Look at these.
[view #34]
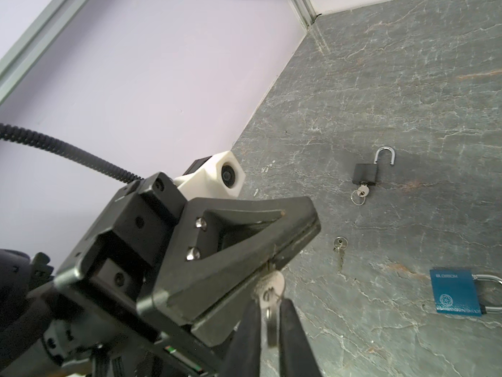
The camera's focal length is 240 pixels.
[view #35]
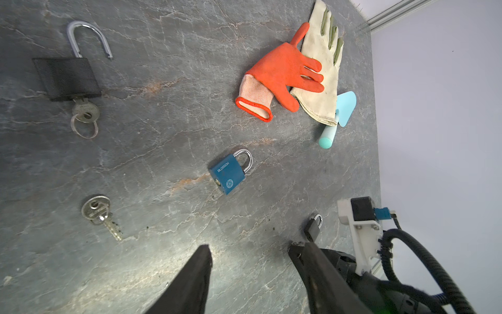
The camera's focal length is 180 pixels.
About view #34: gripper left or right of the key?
left
